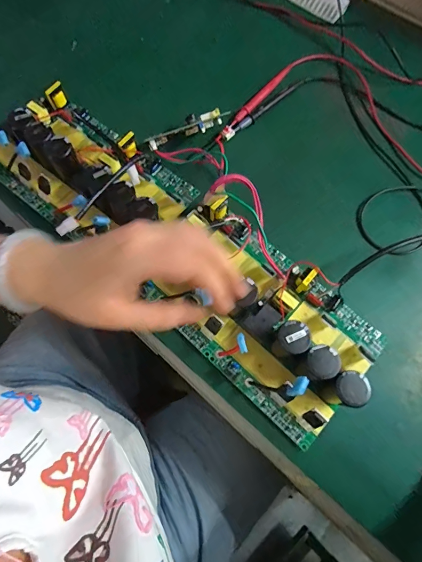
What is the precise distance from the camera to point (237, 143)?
0.438 m

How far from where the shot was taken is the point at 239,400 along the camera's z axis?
362 mm

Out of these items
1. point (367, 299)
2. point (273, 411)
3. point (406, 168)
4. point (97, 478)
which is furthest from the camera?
point (406, 168)

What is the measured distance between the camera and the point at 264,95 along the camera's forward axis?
45.9 cm

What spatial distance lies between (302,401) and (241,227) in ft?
0.622

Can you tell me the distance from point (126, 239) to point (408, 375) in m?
0.318

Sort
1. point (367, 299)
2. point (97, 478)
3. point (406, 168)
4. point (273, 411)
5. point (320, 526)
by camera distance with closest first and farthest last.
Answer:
point (97, 478) < point (273, 411) < point (367, 299) < point (406, 168) < point (320, 526)

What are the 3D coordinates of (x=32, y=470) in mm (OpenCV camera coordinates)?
(-126, 132, 253)

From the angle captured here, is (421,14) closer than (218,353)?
No

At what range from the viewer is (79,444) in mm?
294

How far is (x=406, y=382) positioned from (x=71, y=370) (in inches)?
16.82

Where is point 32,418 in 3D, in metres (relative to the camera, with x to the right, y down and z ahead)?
(-0.136, 0.104, 0.271)

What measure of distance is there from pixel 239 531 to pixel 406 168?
20.59 inches

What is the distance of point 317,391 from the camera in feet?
1.150

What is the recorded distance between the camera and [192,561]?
461 millimetres

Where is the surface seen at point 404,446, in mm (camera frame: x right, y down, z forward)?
(180, 153, 355)

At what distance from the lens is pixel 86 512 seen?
0.274 metres

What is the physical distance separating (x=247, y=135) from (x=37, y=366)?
44.3 centimetres

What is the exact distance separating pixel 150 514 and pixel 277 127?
1.408ft

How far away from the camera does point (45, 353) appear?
53.2 centimetres

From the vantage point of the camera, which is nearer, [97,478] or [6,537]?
[6,537]

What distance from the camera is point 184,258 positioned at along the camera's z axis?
22.3 centimetres
